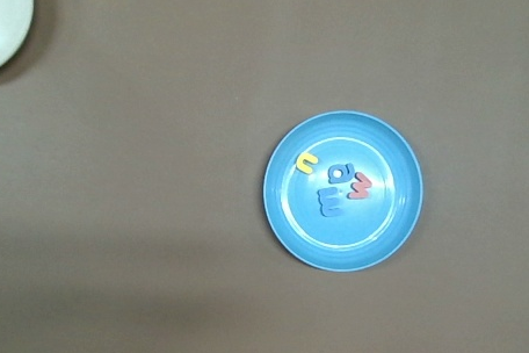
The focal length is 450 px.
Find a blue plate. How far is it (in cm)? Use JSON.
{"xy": [343, 178], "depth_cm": 57.0}
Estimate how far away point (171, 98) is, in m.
0.563
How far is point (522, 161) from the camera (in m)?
0.582
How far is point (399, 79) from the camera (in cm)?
57.0
